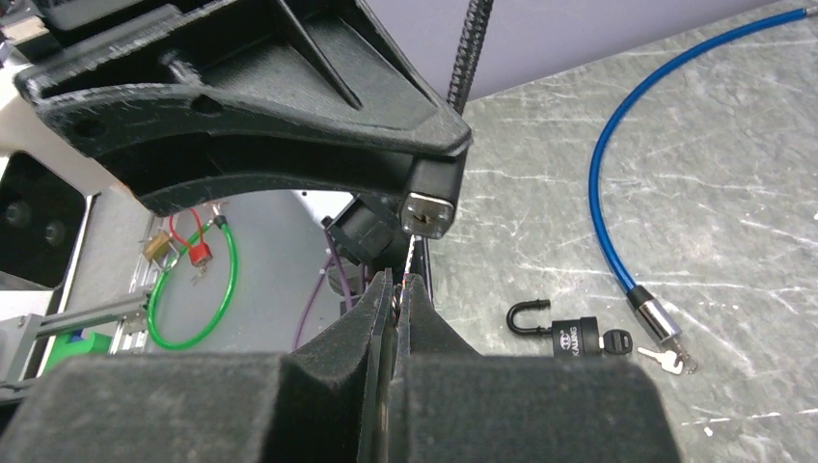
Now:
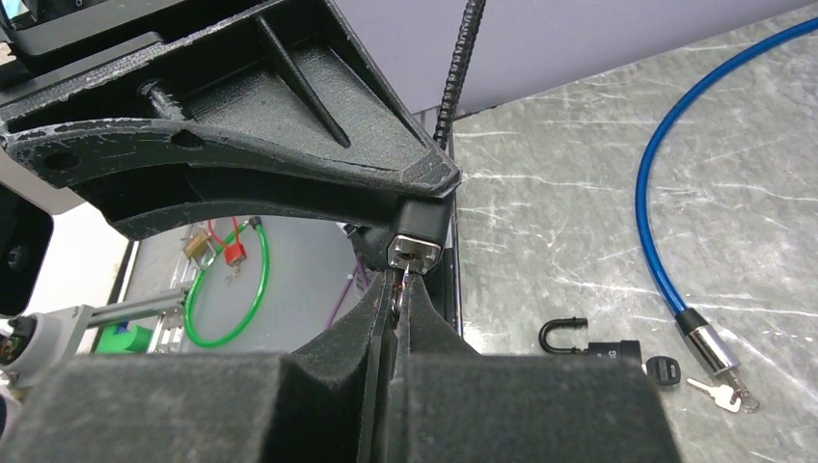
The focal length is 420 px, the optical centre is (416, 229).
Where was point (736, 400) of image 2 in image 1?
[679, 363]
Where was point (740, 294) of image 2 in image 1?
[680, 271]
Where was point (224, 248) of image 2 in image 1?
[187, 249]
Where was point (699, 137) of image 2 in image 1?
[642, 133]
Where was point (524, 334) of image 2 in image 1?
[492, 317]
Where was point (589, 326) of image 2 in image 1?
[552, 307]
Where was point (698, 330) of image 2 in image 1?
[646, 304]
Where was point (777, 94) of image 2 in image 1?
[705, 95]
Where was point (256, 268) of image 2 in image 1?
[223, 268]
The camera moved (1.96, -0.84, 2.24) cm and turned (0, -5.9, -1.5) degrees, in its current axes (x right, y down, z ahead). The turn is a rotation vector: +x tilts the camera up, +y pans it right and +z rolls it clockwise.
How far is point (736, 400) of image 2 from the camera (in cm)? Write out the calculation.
In image 1: (679, 363)
Lens distortion: small
Without the rotation = (679, 363) rotated by (0, 5.9, 1.5) degrees = (740, 381)
Parallax in y = 381 − 400 = -19 px
Pixels from centre = 381 − 229 = 152 px
Depth = (focal length × move down − pixels from centre × move ahead) ÷ parallax = (420 × (-0.84) − 152 × 2.24) ÷ (-19) = (-352.8 − 340.48) ÷ (-19) = -693.28 ÷ (-19) = 36.5 cm
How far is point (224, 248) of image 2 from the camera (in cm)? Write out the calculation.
In image 1: (187, 249)
Lens distortion: small
Without the rotation = (187, 249) rotated by (0, 5.9, 1.5) degrees = (240, 243)
Parallax in x = 240 − 224 = 16 px
Pixels from centre = 240 − 416 = -176 px
Depth = (focal length × move right − pixels from centre × move ahead) ÷ parallax = (420 × 1.96 − (-176) × 2.24) ÷ 16 = (823.2 − (-394.24)) ÷ 16 = 1217.44 ÷ 16 = 76.1 cm
